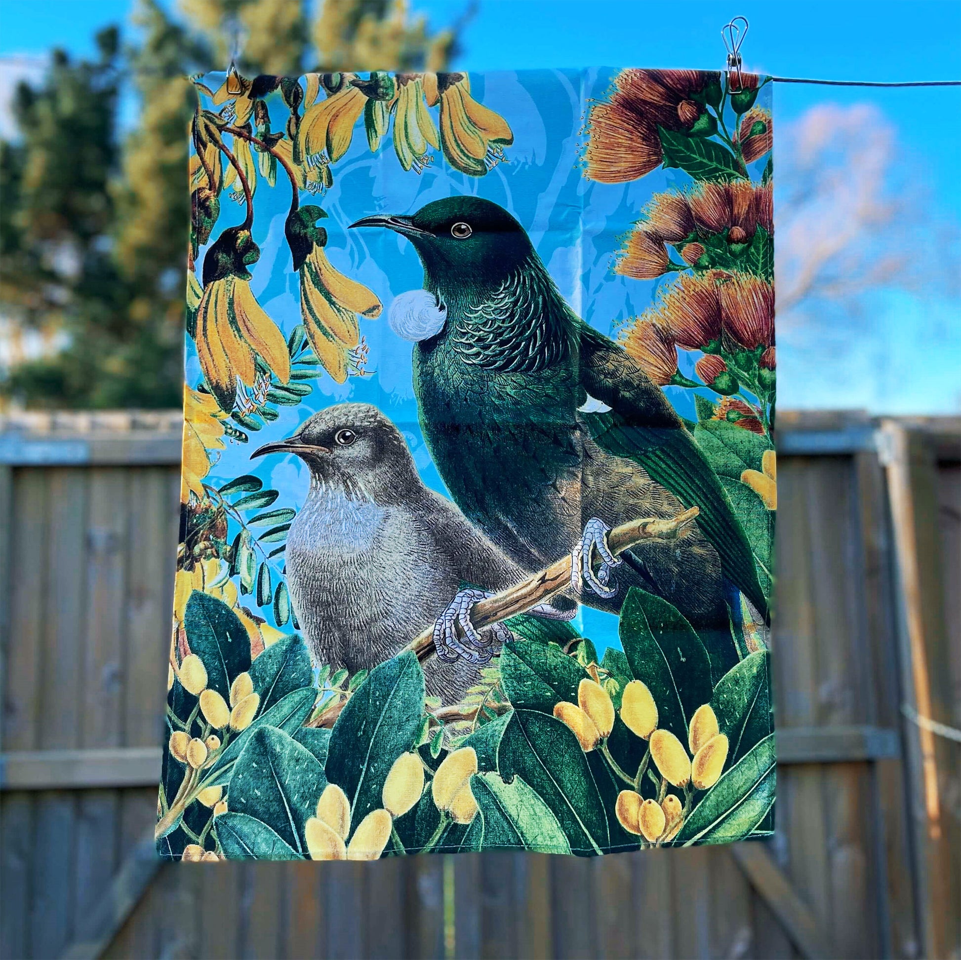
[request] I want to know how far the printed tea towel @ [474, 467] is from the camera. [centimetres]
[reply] Estimated at 115.7 centimetres.
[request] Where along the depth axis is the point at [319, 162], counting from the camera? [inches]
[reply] The point at [319, 162] sits about 46.0 inches away.
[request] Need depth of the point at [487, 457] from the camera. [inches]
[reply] Close to 45.6 inches.
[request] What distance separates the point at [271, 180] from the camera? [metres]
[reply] Roughly 1.168 metres.
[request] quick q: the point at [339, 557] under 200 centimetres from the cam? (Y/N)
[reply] Y
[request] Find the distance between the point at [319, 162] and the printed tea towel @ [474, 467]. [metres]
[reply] About 0.298 metres.
